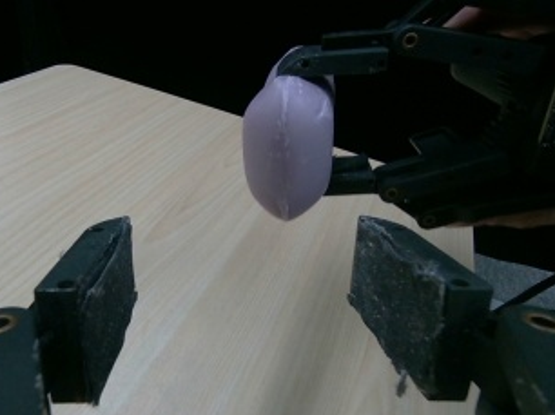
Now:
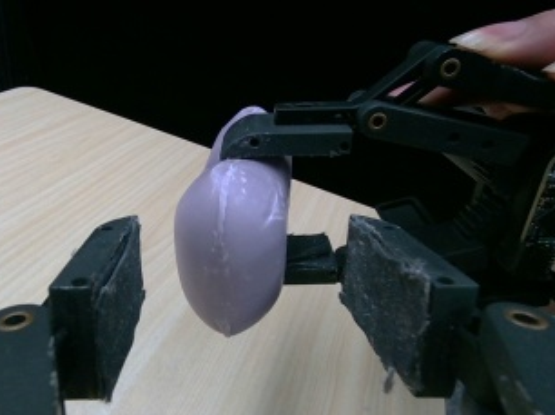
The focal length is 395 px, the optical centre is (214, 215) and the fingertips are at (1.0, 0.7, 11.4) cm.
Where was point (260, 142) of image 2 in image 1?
[310, 64]
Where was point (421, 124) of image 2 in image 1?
[448, 41]
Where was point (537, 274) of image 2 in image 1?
out of view
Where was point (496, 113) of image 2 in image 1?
[516, 35]
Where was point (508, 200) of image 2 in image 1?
[527, 109]
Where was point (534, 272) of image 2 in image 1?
[552, 173]
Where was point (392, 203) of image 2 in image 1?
[425, 134]
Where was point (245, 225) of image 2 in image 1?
[302, 115]
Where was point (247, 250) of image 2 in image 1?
[304, 137]
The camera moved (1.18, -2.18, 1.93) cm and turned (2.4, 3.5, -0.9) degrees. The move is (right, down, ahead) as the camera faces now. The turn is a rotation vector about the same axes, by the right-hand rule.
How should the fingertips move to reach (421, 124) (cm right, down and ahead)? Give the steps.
Same point in image 1: (448, 41)
Lens distortion: small
Corrected for the turn = (448, 41) rotated by (-2.4, -3.5, 0.9) degrees = (415, 69)
Parallax in y = 69 - 124 = -55 px
Pixels from centre = 69 - 215 = -146 px
Depth = (focal length * move down - pixels from centre * move ahead) / parallax = (395 * (-2.18) - (-146) * 1.93) / (-55) = (-861.1 - (-281.78)) / (-55) = -579.32 / (-55) = 10.5 cm
Right of the camera = (x - centre x) * depth / focal length = (421 - 214) * 10.5 / 395 = 5.5 cm
Down from the camera = (y - centre y) * depth / focal length = (124 - 215) * 10.5 / 395 = -2.4 cm
From the fingertips = (right, down, depth) - fingertips = (5.5, -2.4, 10.5) - (1.0, 0.7, 11.4) = (4.5, -3.1, -0.9) cm
Would the fingertips close on that exact spot? no
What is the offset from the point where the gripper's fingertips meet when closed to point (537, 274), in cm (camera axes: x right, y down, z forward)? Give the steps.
Same point in image 1: out of view, so can't triangulate
Estimated depth ~ 12.8 cm
Right of the camera = (x - centre x) * depth / focal length = (537 - 214) * 12.8 / 395 = 10.5 cm
Down from the camera = (y - centre y) * depth / focal length = (274 - 215) * 12.8 / 395 = 1.9 cm
From the fingertips = (right, down, depth) - fingertips = (10.5, 1.9, 12.8) - (1.0, 0.7, 11.4) = (9.5, 1.2, 1.4) cm
Would the fingertips close on that exact spot? no
